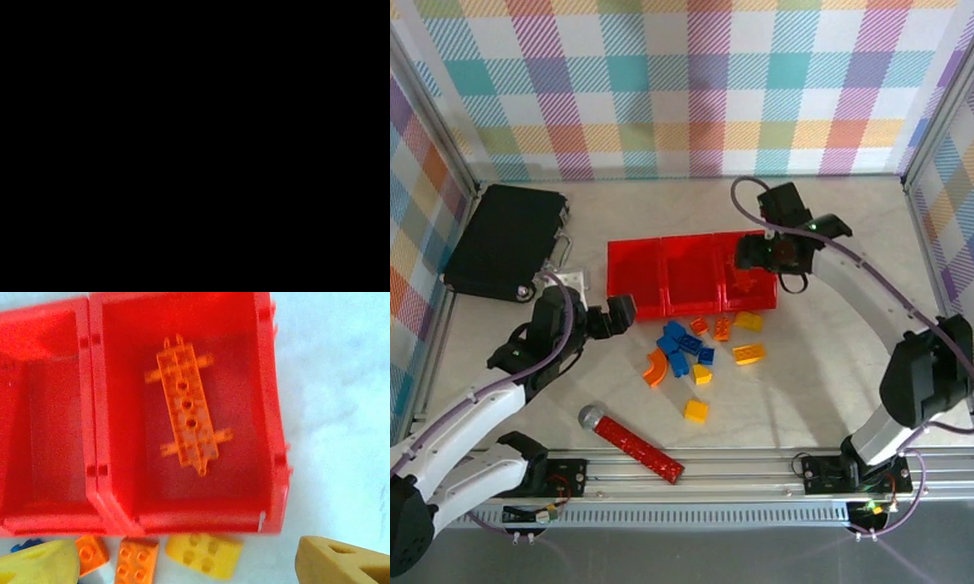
The along-axis distance from the fingertips to the long orange lego at (x=188, y=408) works out to 6.1 inches.
